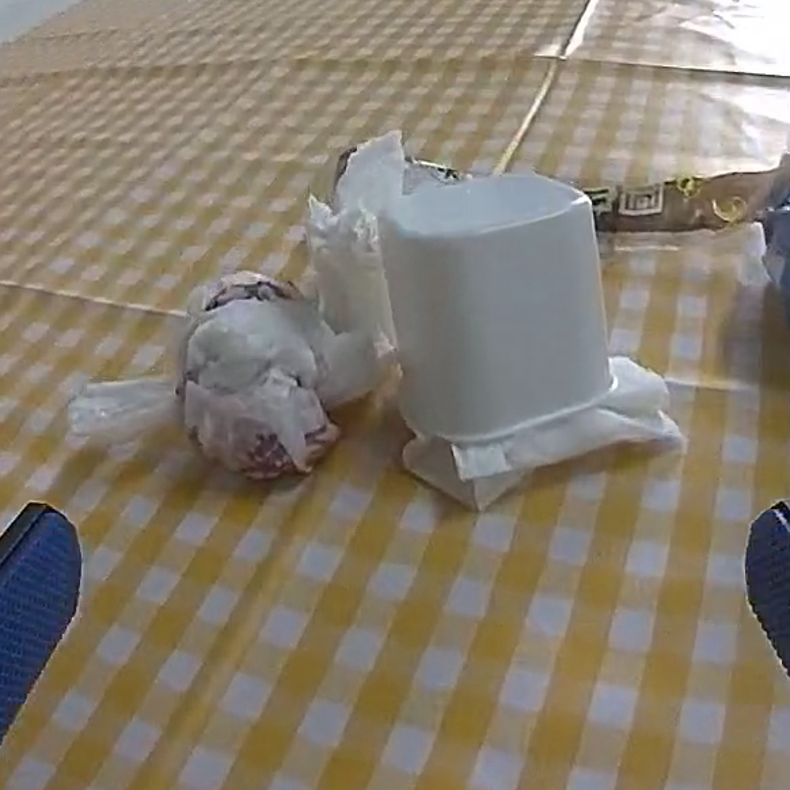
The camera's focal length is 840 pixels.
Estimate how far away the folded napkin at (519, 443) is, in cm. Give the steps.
Real span: about 8.0 cm
Opposite edges: (416, 477), (670, 395)
Span in pixels = sqrt((670 - 416)^2 + (477 - 395)^2) = 267 px
Distance from the camera = focal length * real span / span in pixels = 840 * 8.0 / 267 = 25.2 cm
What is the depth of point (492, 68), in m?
0.50
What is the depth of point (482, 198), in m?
0.23
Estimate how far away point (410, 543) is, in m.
0.22
